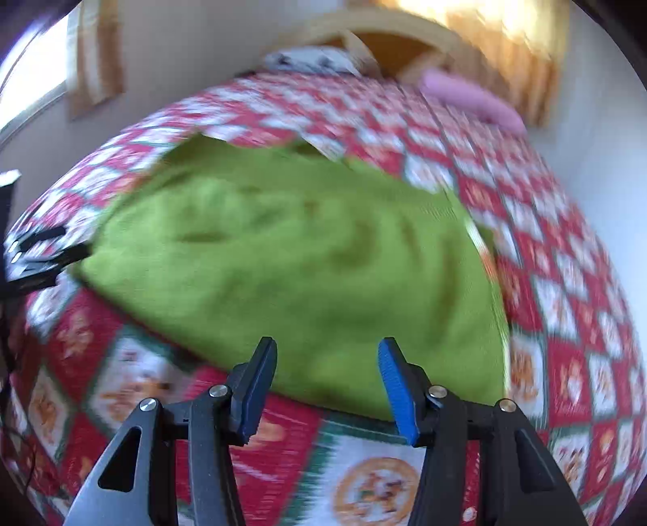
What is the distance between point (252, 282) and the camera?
16.5 cm

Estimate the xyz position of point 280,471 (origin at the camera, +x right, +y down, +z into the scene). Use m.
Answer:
(-0.025, 0.108, 0.107)

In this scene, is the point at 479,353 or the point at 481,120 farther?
the point at 481,120

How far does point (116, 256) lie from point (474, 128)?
1.02 meters

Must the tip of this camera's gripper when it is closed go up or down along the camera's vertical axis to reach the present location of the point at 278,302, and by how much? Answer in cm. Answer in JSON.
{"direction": "up", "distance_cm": 2.1}

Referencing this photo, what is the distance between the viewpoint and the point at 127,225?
0.642ft

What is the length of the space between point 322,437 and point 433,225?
210mm

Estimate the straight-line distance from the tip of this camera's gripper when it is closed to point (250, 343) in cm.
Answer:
5.1

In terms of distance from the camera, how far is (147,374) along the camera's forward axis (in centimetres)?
13.4

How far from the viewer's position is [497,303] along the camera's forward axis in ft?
0.51

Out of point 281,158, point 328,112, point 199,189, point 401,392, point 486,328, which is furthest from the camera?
point 328,112

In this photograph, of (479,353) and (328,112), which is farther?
(328,112)

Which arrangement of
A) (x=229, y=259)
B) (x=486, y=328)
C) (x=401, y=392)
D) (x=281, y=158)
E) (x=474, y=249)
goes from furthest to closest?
(x=281, y=158) → (x=474, y=249) → (x=229, y=259) → (x=486, y=328) → (x=401, y=392)

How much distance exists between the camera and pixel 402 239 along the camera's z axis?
0.21 metres

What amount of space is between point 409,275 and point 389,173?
0.675ft

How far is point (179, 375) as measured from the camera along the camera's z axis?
5.51 inches

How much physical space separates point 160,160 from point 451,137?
0.64m

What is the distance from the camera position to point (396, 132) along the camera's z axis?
1.481 ft

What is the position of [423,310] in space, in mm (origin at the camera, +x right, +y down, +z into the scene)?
(66, 21, 156)

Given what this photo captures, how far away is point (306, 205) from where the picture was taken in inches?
8.97

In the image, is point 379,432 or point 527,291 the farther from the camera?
point 527,291

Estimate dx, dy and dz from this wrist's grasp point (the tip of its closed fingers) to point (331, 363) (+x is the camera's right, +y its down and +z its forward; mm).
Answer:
(3, 14, 15)

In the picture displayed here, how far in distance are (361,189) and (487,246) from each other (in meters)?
0.15

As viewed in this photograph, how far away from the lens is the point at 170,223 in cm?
20.5

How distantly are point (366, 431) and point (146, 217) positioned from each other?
0.27 meters

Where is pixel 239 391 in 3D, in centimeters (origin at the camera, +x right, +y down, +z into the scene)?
(-2.8, 3.7, 7.3)

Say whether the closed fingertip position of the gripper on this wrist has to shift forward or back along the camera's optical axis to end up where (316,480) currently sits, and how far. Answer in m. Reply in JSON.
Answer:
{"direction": "back", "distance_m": 0.025}
